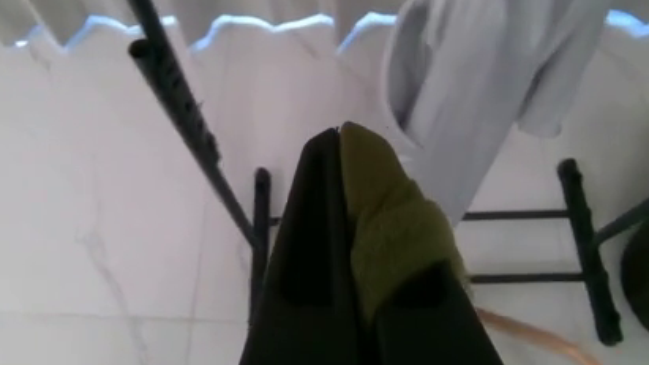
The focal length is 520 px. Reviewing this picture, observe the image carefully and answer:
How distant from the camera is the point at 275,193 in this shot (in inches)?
49.50

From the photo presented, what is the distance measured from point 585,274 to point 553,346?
185 mm

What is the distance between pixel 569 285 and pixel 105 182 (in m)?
1.129

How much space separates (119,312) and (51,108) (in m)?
0.633

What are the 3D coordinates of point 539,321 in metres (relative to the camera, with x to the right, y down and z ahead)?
(0.455, 0.295, 1.124)

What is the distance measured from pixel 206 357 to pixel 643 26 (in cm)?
141.1

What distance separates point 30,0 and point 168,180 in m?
0.608

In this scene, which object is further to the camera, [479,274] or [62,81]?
[62,81]

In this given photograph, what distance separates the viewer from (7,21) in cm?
140.2

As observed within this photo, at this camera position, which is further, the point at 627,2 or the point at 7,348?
the point at 627,2

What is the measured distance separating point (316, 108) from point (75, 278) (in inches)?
28.81

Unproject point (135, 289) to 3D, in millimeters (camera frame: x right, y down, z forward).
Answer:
(-440, 249, 1177)

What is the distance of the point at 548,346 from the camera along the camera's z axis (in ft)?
3.551

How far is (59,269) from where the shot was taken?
1.204 m

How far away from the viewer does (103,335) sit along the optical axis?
1.137 meters

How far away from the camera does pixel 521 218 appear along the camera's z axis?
1214 mm

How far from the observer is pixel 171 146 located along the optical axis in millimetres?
1328

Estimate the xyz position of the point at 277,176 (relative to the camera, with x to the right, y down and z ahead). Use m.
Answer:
(-0.120, -0.016, 1.281)

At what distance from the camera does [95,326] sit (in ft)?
3.758

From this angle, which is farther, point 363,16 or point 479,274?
point 363,16

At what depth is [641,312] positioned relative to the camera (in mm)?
1072
